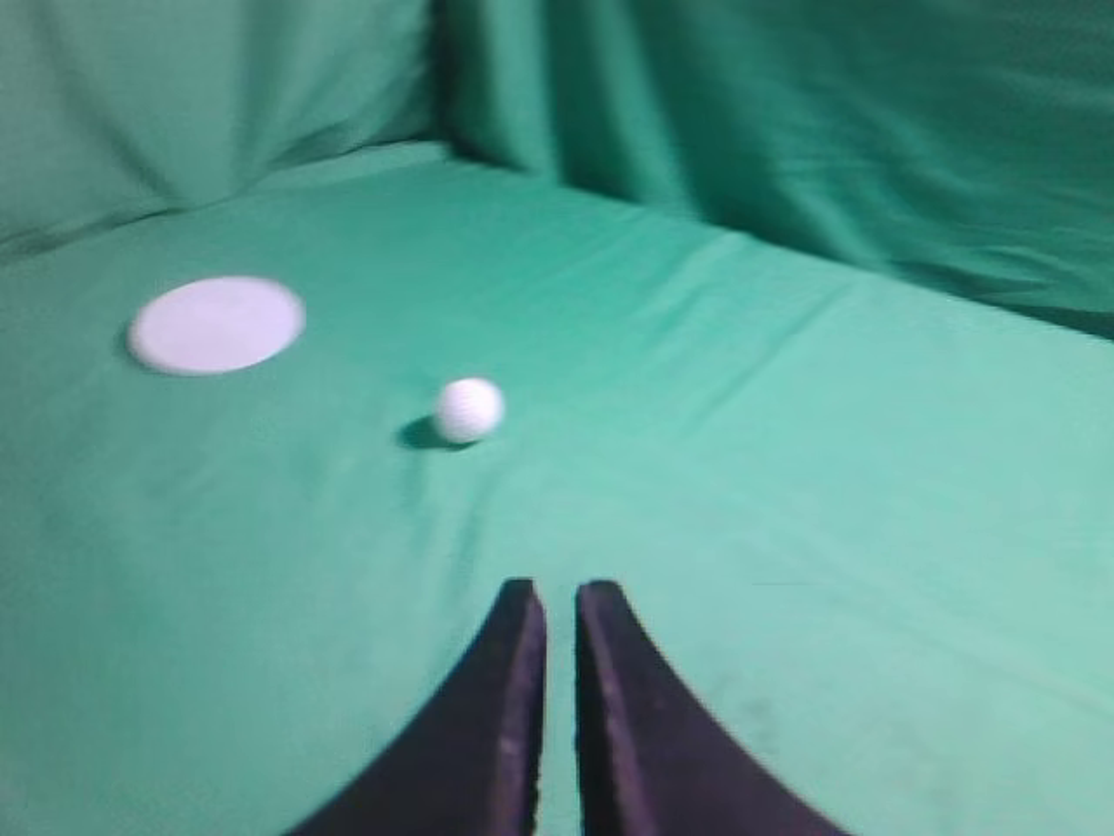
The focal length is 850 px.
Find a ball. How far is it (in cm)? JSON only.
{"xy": [465, 410], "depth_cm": 53.6}
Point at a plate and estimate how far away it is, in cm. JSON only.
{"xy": [216, 326], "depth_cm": 67.4}
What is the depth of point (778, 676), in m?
0.404
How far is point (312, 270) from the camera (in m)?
0.776
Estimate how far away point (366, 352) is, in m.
0.656
